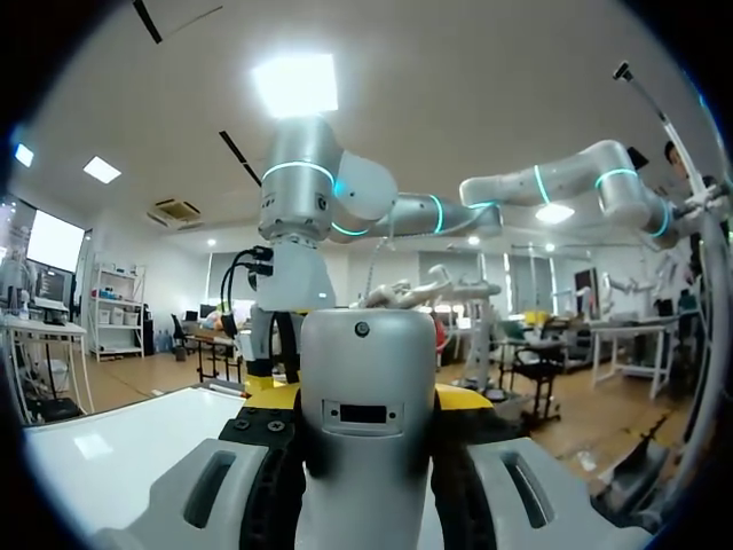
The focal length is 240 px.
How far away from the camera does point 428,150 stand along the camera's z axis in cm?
225.4

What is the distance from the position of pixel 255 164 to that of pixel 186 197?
4.967 ft

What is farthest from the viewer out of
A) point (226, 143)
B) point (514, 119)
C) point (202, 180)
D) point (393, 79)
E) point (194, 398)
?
point (202, 180)

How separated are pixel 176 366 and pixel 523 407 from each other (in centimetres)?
489.2

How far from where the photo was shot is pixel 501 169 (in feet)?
7.80

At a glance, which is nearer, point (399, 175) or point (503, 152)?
point (503, 152)

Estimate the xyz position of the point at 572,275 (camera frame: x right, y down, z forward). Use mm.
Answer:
(4811, -185, 4376)

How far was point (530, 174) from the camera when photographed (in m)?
0.45

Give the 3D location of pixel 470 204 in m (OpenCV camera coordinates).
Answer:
(0.255, -0.205, 0.573)

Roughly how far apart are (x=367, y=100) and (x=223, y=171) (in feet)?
6.30

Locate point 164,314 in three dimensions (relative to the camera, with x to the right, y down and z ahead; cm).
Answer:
(-452.8, 68.2, 381.6)

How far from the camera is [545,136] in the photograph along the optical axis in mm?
1653

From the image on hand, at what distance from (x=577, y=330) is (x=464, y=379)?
2.79 meters

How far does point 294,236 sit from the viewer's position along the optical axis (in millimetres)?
265

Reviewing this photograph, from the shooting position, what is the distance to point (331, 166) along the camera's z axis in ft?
0.97

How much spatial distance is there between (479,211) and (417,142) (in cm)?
203.8

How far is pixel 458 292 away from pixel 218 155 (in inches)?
110.07

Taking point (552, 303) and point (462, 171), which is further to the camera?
point (552, 303)

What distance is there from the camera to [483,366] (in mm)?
1850

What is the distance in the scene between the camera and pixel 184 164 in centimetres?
198.4

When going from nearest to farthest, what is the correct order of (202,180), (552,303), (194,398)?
(194,398) < (202,180) < (552,303)

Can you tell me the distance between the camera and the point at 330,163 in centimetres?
29.4
